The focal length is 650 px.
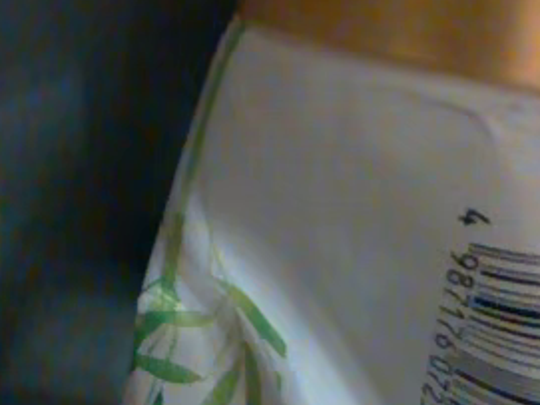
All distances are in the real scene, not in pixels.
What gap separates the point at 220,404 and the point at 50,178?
0.041 meters

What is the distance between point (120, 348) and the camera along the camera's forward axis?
10.3cm

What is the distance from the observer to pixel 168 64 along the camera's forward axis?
9.1 cm

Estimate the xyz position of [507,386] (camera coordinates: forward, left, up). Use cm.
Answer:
(6.3, -2.2, -1.7)

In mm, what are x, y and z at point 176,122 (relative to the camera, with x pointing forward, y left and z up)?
(94, 14, 12)

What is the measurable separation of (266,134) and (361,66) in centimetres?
1.2

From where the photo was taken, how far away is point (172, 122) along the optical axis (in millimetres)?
94

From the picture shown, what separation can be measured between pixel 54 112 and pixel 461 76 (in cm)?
5.6

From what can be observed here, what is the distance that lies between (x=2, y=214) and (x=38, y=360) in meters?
0.024

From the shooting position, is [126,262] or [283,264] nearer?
[283,264]

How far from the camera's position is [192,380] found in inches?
2.91

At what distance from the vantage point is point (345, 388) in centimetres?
6.8

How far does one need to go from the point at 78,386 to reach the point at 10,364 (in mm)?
11

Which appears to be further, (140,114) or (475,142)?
(140,114)

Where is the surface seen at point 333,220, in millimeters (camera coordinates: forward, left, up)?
(65, -6, -2)

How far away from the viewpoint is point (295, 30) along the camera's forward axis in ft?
0.215

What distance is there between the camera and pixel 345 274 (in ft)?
0.214

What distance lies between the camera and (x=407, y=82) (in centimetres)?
6.0

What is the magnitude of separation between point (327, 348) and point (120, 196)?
4.2 cm

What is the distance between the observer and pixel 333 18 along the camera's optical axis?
0.063 metres

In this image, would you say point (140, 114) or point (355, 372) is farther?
point (140, 114)
